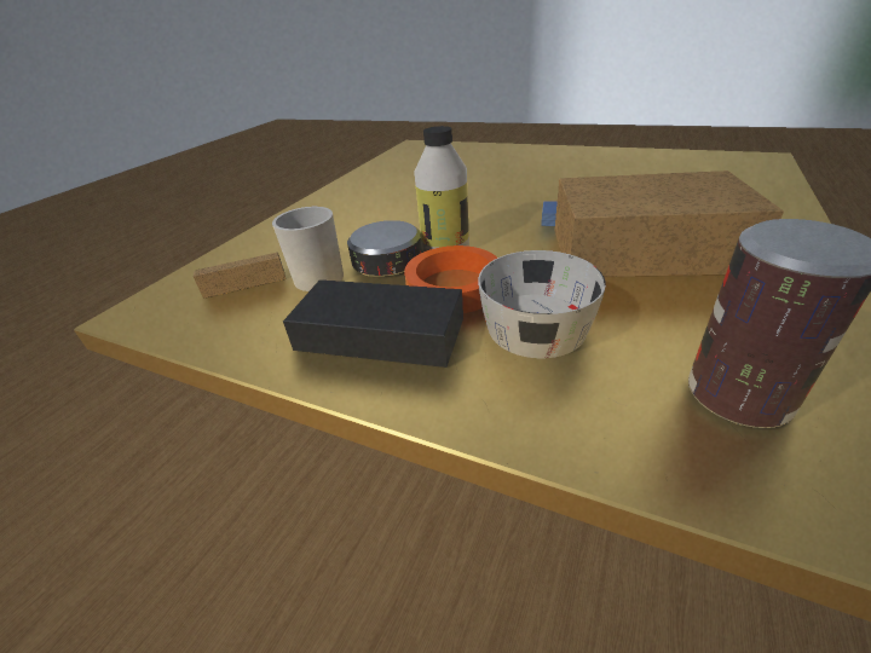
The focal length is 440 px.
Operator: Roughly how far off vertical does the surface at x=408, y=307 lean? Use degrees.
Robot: 90°.
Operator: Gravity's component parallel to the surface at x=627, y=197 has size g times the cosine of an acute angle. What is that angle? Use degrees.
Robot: 90°.
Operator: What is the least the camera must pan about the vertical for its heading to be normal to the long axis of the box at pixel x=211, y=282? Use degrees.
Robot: 20°.
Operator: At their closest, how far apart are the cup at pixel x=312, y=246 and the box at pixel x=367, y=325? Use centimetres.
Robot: 3.7 cm.
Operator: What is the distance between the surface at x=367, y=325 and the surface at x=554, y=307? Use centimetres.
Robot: 17.5 cm.
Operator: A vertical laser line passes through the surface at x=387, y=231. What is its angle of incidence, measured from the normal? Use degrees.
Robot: 0°.
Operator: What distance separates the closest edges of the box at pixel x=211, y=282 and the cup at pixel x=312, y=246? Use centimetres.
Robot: 1.0 cm.
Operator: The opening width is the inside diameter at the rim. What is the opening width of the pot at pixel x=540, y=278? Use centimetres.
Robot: 10.1 cm.
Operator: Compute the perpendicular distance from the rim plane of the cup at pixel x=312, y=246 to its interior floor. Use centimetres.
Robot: 6.5 cm.
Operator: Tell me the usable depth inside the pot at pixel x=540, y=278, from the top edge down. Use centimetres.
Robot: 4.4 cm.
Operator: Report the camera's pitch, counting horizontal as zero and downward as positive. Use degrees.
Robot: 36°.
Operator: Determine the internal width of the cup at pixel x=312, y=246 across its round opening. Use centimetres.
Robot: 5.6 cm.
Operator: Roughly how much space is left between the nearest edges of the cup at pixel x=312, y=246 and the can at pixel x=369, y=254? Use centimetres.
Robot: 1.1 cm.
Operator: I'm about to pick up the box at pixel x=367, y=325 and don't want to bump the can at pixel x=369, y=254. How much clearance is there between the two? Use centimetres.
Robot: 6.2 cm.
